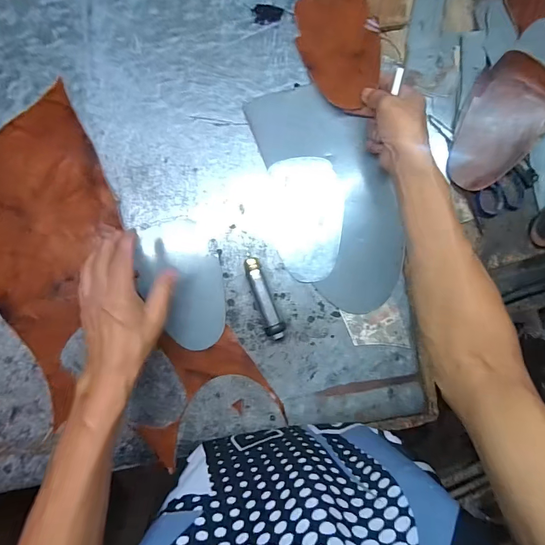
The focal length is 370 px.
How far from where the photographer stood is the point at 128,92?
0.47 m

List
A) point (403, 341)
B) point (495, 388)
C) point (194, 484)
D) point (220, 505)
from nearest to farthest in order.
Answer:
point (495, 388) → point (220, 505) → point (194, 484) → point (403, 341)

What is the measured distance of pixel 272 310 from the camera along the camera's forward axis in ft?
1.52

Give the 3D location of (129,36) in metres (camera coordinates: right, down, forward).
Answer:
(-0.176, -0.295, 0.476)

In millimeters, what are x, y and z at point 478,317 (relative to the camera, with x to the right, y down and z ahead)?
(197, 43, 333)

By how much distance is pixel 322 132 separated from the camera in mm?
478

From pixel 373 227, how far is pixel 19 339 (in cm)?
47.0

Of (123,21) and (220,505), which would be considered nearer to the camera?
(220,505)

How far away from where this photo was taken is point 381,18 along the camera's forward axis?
48.6 cm

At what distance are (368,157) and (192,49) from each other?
0.869ft

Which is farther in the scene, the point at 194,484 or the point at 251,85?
the point at 251,85

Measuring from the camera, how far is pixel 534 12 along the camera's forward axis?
0.48 m

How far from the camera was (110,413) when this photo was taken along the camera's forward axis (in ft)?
1.20

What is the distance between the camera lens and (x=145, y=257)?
0.48m

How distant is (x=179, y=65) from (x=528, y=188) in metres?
0.51

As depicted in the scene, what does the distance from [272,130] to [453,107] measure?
260mm

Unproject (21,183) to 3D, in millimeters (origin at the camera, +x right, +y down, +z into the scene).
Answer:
(-302, -108, 472)

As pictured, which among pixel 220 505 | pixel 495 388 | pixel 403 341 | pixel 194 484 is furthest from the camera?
pixel 403 341

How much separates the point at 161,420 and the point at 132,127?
1.227 ft

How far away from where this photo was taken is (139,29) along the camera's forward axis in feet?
1.56

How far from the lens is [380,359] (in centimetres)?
47.4

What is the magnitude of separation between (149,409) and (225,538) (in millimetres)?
229

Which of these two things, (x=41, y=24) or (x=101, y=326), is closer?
(x=101, y=326)
